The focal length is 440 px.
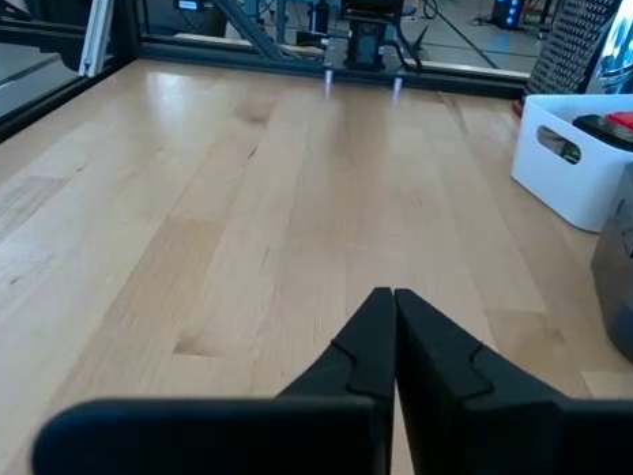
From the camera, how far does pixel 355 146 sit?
48.9cm

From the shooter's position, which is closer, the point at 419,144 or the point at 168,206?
the point at 168,206

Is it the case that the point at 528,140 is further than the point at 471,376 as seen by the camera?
Yes

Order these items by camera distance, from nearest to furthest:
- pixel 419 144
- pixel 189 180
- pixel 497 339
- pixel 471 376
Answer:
pixel 471 376, pixel 497 339, pixel 189 180, pixel 419 144

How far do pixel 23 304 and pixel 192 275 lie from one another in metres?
0.095

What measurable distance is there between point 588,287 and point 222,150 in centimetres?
35.4

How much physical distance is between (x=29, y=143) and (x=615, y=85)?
0.654 m

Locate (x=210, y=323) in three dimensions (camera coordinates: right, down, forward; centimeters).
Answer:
(-6.2, 5.1, 26.9)

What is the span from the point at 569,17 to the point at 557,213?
0.311m

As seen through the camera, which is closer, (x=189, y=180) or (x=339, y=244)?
(x=339, y=244)

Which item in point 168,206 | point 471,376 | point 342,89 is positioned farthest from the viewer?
point 342,89

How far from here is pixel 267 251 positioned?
32.9 centimetres

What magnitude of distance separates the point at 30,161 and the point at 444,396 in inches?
17.85

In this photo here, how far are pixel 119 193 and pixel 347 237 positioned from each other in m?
0.193

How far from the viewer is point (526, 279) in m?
0.318

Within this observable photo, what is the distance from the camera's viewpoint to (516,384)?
0.060 m

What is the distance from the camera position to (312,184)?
1.355 feet

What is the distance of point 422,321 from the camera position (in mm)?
83

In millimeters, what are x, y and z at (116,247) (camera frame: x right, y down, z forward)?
(-139, 7, 322)

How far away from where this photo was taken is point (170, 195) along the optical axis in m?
0.382

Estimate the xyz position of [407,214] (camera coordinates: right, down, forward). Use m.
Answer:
(0.080, -0.020, 0.381)

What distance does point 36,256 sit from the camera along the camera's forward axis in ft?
1.015

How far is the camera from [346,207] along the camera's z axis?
383 mm
